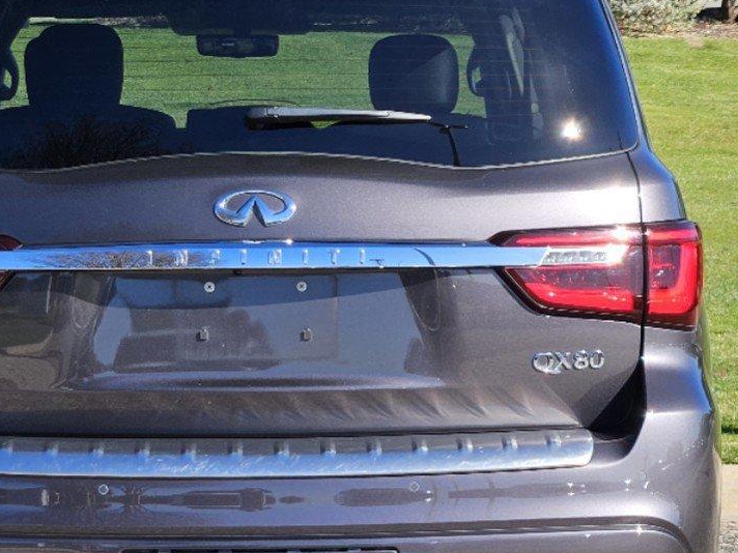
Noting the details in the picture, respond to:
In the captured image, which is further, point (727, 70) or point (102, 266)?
point (727, 70)

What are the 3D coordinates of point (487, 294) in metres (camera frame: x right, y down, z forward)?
(0.23, 0.04, 3.66)

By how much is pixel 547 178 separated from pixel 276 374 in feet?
2.22

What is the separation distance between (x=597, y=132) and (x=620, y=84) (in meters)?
0.16

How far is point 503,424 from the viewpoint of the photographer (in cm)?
367

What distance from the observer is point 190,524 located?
351 centimetres

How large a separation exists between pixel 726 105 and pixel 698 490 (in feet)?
60.4

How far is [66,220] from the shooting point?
3.59 m

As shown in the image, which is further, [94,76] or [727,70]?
[727,70]

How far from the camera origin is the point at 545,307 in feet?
12.1

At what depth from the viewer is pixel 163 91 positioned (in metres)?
3.93

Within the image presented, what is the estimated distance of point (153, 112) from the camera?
3.81m

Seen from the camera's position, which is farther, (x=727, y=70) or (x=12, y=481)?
(x=727, y=70)

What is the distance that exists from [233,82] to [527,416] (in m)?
0.93

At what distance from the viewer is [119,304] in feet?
11.8

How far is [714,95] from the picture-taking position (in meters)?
22.2

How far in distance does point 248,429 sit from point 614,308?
77 centimetres

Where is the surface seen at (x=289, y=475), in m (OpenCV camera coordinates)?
(-0.15, 0.38, 3.53)

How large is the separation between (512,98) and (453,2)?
0.27 meters

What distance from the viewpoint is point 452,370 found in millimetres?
3639

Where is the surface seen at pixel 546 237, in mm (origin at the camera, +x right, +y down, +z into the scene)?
(350, -76, 3692)
